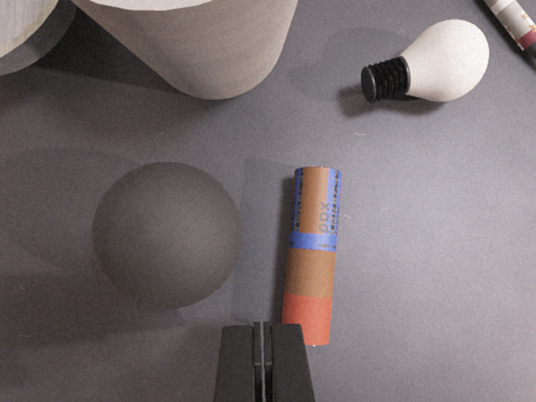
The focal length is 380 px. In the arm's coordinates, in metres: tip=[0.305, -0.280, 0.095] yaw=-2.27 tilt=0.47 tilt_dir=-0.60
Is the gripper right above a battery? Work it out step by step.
Battery: at (312, 252)
Spot straight below the gripper: (266, 329)
Offset right in the image ≈ 0.019 m
Offset up in the image ≈ 0.030 m
Image right, in the arm's axes = (cos(yaw), sin(yaw)) = (cos(-2.27), sin(-2.27)) = (-0.644, -0.765)
Image up, in the arm's axes = (-sin(yaw), cos(yaw)) = (0.765, -0.644)
Move = offset right · image right + offset up · image up = 0.019 · (-0.644, -0.765) + 0.030 · (0.765, -0.644) = (0.011, -0.034) m
Target = tip + move = (0.305, -0.280) + (0.011, -0.034) = (0.316, -0.314) m
Distance to move = √(0.011² + (-0.034)²) = 0.036 m
Lined up (within 0.02 m)? 0.036 ≥ 0.02, so no
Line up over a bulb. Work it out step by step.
Bulb: at (431, 65)
Spot straight below the gripper: (266, 329)
Offset right in the image ≈ 0.063 m
Offset up in the image ≈ 0.095 m
Image right, in the arm's axes = (cos(yaw), sin(yaw)) = (cos(-2.27), sin(-2.27)) = (-0.644, -0.765)
Image up, in the arm's axes = (-sin(yaw), cos(yaw)) = (0.765, -0.644)
Move = offset right · image right + offset up · image up = 0.063 · (-0.644, -0.765) + 0.095 · (0.765, -0.644) = (0.032, -0.109) m
Target = tip + move = (0.305, -0.280) + (0.032, -0.109) = (0.337, -0.389) m
Distance to move = √(0.032² + (-0.109)²) = 0.114 m
Lined up before moving (within 0.02 m)? 0.114 ≥ 0.02, so no
